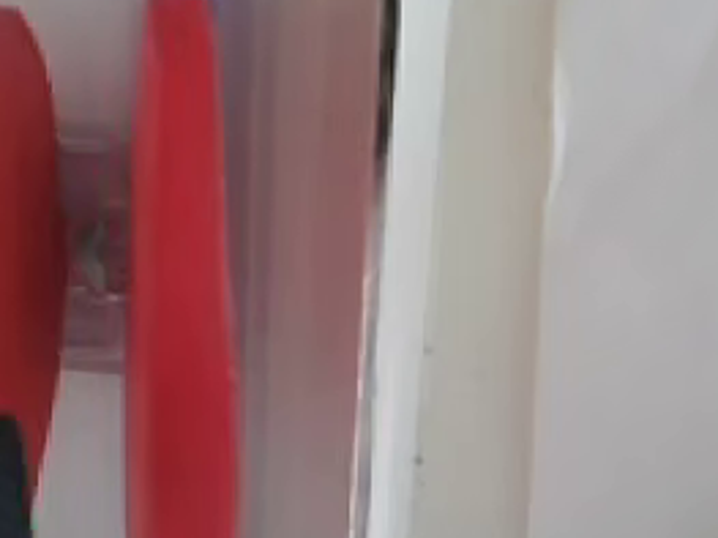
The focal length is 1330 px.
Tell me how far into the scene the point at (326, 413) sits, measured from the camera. ~217 mm
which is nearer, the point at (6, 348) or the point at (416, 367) the point at (6, 348)
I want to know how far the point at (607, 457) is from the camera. ~221 mm
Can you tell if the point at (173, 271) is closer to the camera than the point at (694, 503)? yes
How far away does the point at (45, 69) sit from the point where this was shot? ~186 mm
